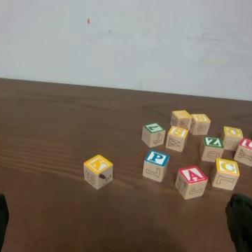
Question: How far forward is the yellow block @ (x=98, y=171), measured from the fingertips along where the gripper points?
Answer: 6.9 inches

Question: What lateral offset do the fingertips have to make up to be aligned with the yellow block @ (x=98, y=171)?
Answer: 0.9 inches left

